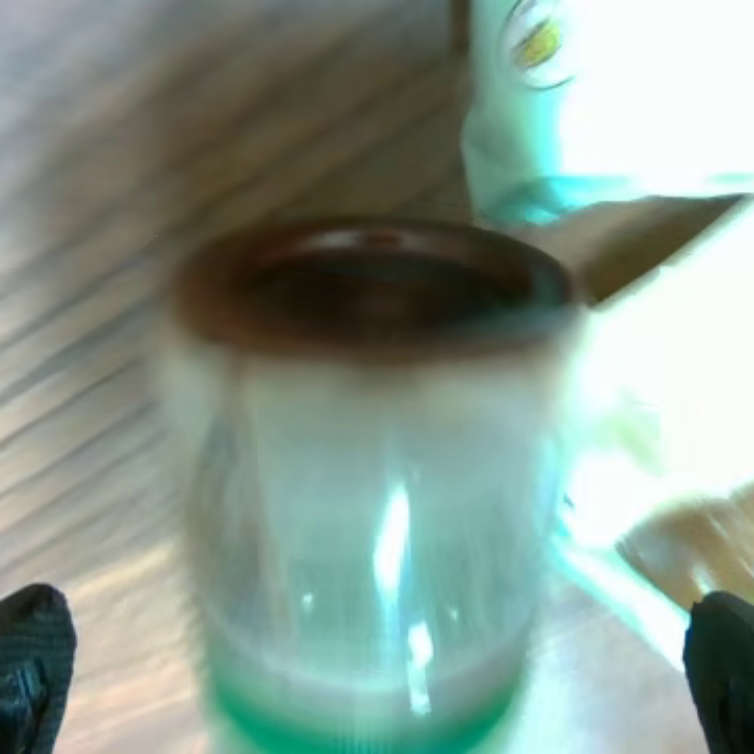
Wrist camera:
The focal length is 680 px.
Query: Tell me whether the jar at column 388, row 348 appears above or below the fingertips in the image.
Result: above
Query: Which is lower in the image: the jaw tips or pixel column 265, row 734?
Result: pixel column 265, row 734
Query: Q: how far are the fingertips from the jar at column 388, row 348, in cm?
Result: 4.0
